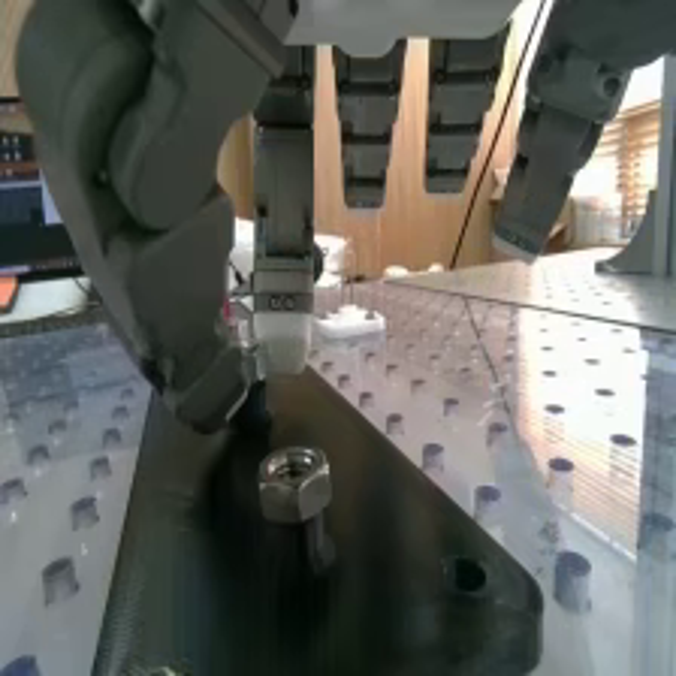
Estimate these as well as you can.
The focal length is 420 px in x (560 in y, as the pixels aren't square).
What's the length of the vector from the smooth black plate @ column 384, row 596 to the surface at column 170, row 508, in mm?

55 millimetres

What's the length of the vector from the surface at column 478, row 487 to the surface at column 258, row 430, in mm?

67 millimetres

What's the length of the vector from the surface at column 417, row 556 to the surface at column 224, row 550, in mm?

38 millimetres

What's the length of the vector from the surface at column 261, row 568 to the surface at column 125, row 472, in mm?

80 millimetres

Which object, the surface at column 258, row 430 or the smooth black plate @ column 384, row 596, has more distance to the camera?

the surface at column 258, row 430

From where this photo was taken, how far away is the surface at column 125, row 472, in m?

0.134 metres

